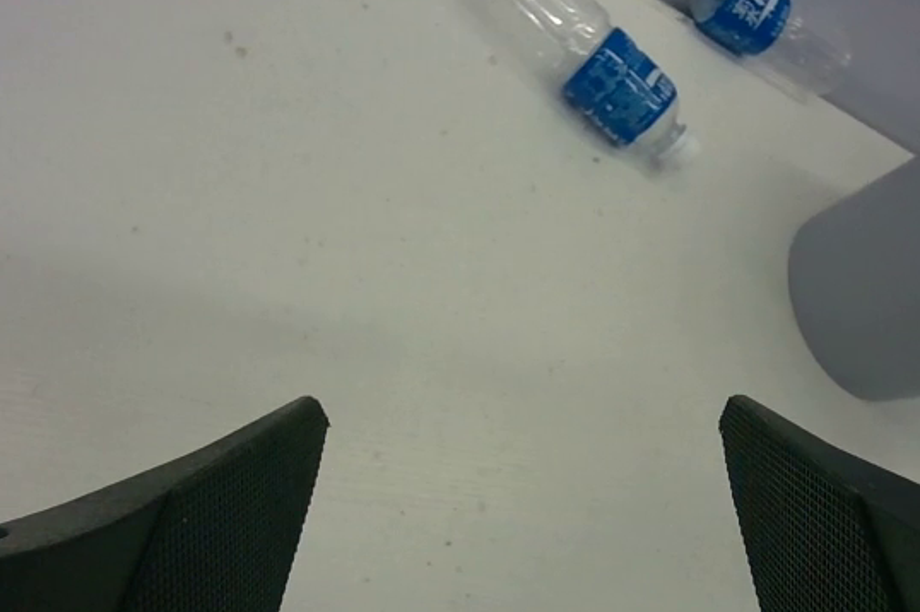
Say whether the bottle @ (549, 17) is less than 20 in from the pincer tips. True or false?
true

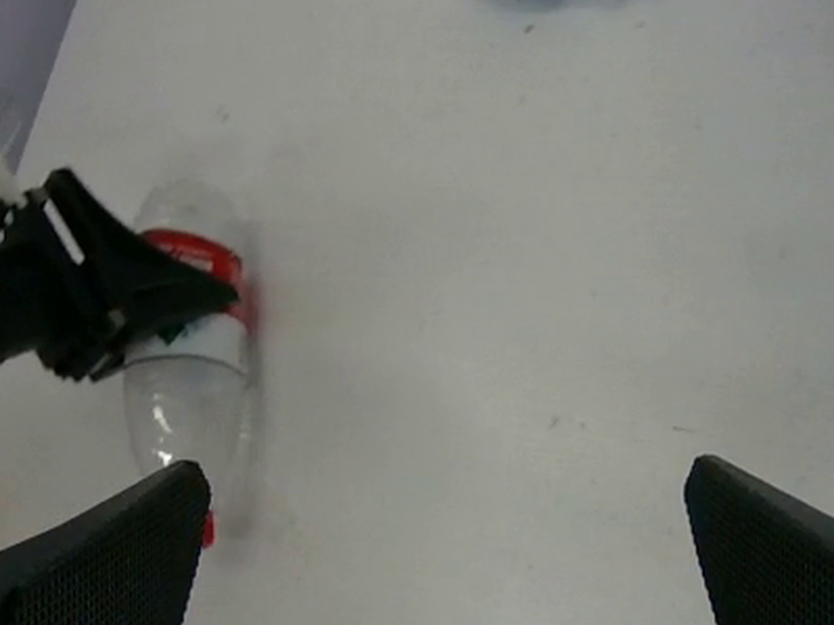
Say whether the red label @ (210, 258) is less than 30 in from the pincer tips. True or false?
true

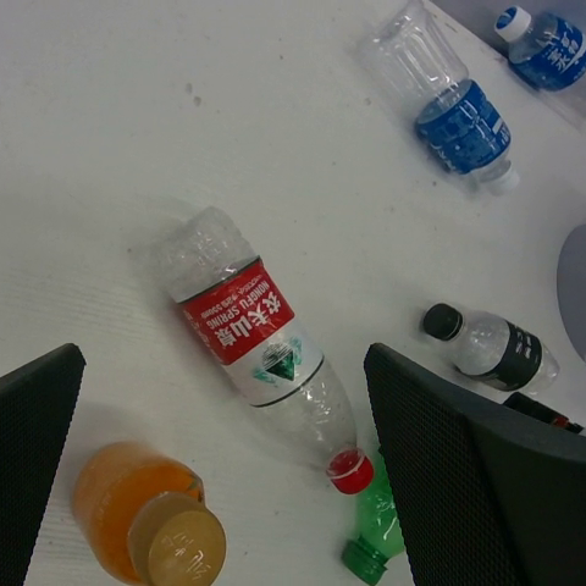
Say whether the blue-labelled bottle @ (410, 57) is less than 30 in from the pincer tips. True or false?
true

